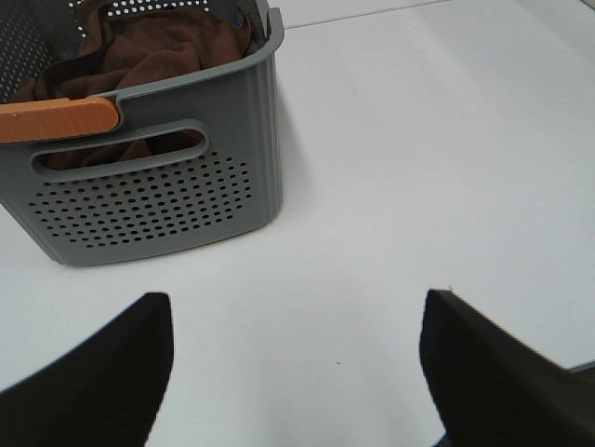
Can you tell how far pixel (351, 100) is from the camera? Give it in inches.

I'd estimate 23.4 in.

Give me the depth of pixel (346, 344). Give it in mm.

Maybe 379 mm.

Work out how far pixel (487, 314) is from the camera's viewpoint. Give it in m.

It's roughly 0.389 m from the lens.

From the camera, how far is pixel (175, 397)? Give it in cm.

I'd estimate 35.7 cm.

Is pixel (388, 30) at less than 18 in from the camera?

No.

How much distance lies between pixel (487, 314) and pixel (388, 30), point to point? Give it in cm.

My estimate is 47.4 cm.

